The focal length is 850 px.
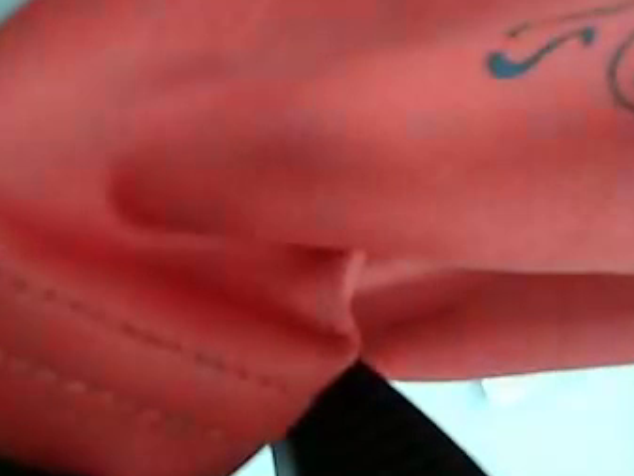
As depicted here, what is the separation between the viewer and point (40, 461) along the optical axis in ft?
0.310

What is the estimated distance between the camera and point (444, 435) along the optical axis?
0.335ft

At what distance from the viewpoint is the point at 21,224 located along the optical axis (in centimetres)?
8.5

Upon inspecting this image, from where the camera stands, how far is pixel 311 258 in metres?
0.105
